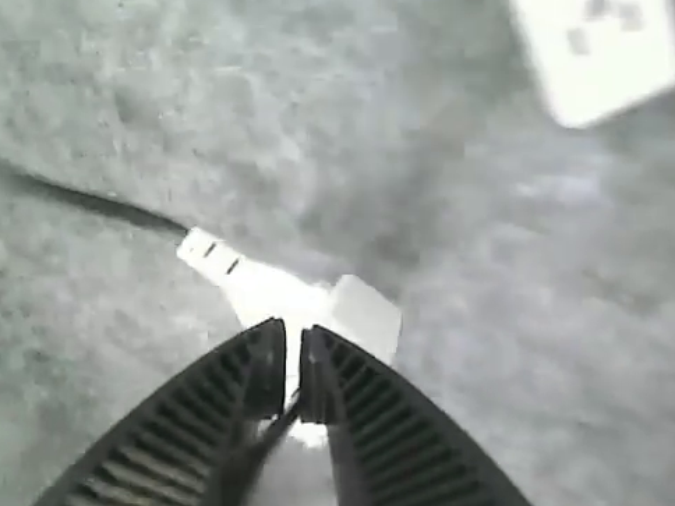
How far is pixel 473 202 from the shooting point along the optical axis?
185 mm

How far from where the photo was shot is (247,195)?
0.18 meters

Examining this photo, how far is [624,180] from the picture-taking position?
0.597ft

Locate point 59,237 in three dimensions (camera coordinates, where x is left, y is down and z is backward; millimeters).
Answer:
(83, -5, -190)

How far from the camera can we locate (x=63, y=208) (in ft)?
0.61

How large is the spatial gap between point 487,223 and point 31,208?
0.14 meters

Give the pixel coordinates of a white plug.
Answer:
[352,311]

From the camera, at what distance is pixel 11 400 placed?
0.705 ft

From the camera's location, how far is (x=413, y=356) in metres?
0.21

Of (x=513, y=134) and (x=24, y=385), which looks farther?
(x=24, y=385)

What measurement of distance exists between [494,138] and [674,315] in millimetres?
85

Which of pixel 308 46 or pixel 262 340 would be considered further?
pixel 308 46

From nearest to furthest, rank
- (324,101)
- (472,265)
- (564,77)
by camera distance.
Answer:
(564,77)
(324,101)
(472,265)

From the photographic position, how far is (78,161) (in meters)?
0.18

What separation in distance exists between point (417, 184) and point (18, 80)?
0.11m

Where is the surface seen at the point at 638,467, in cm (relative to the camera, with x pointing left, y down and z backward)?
(-10.7, 7.7, -22.6)

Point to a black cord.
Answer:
(39, 186)

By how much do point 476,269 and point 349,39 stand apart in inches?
3.09

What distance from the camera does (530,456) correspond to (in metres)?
0.22
